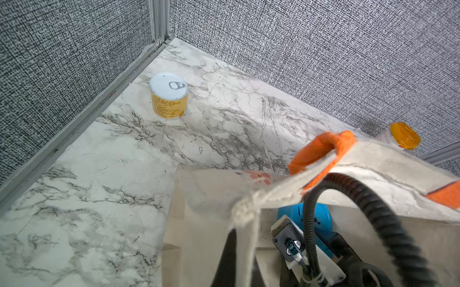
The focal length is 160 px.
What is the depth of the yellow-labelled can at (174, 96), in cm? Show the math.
Actual size ≈ 7.0 cm
Edge pixels: (151, 96), (187, 96)
Size in pixels = 187 - 151 = 36 px
Distance from the camera = focal length × actual size / size in pixels = 160 × 7.0 / 36 = 31.1 cm
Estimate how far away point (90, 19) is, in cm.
31.3
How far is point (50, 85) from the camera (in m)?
0.284
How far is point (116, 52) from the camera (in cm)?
40.5
